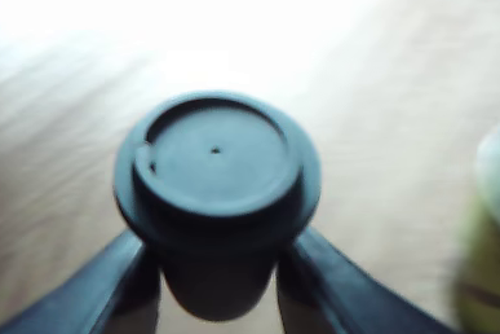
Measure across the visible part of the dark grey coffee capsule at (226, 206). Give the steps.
Actual size ~ 3.2 cm
Edges: (124, 141), (288, 245)
Size in pixels = sqrt((288 - 124)**2 + (245 - 141)**2) = 194 px
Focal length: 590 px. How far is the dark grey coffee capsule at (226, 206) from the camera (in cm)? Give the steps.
Depth = focal length * actual size / size in pixels = 590 * 3.2 / 194 = 9.7 cm
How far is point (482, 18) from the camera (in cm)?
41.1
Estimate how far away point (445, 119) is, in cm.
34.6
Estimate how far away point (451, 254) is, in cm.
28.4
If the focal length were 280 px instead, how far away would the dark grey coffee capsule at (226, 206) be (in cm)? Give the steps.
Depth = focal length * actual size / size in pixels = 280 * 3.2 / 194 = 4.6 cm
